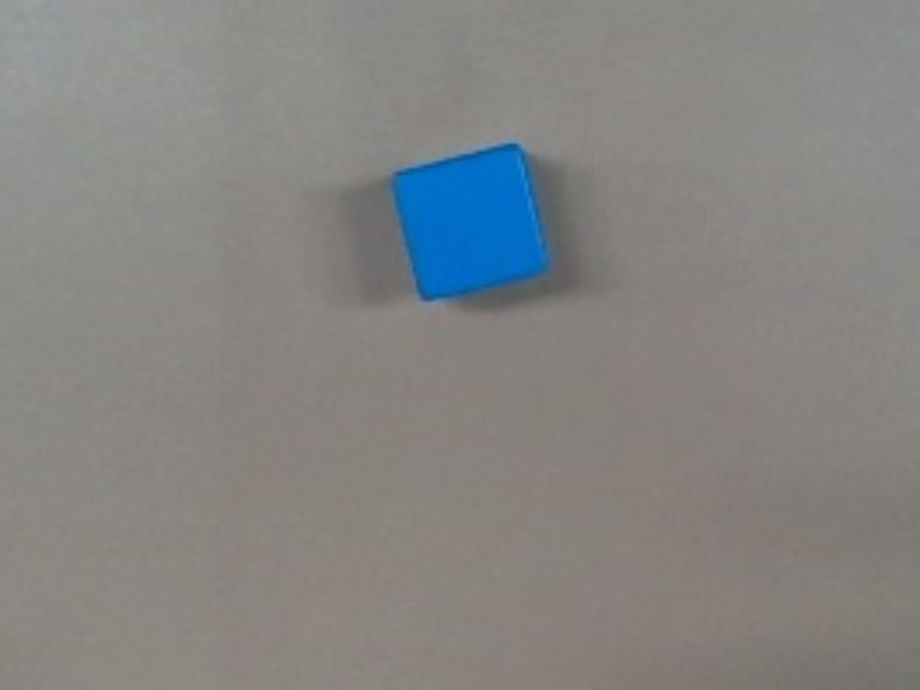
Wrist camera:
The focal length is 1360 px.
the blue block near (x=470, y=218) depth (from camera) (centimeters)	50.5
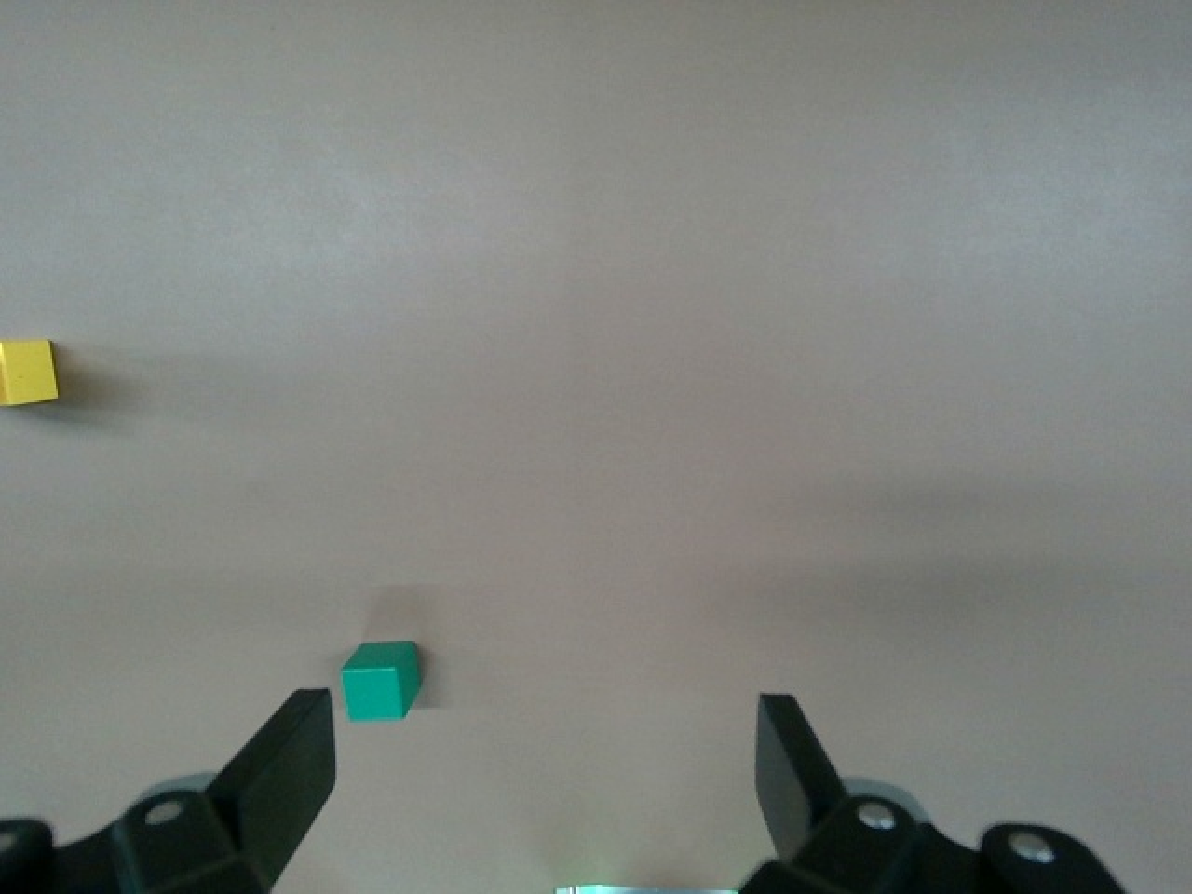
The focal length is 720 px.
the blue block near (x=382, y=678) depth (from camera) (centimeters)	59.8
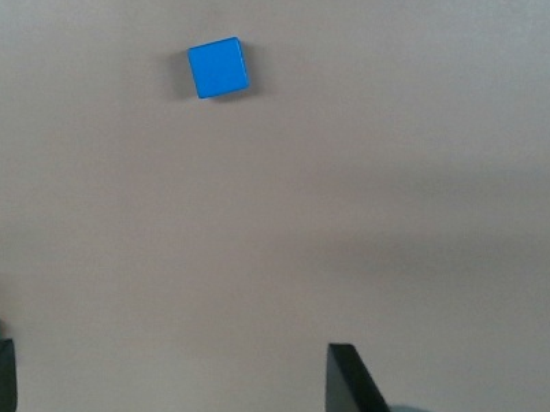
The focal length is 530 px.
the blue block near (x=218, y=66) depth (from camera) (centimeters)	50.5
